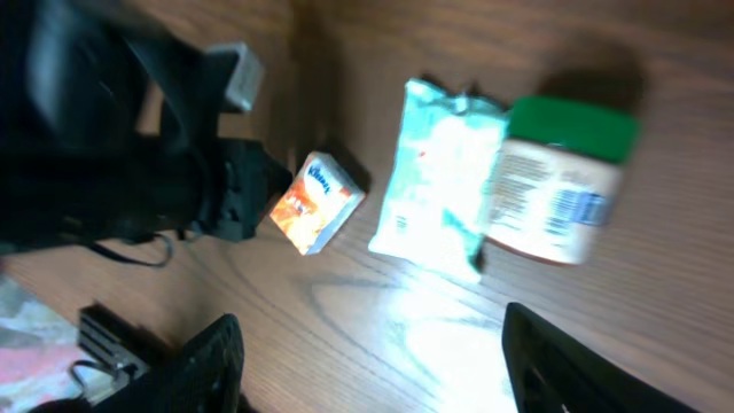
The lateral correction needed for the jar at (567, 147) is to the right.
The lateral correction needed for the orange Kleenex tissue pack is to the left.
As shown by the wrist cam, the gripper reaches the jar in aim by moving up.
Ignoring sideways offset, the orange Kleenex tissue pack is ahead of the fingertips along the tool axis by 8.0 inches.
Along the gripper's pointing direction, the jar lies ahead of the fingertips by 4.3 inches.
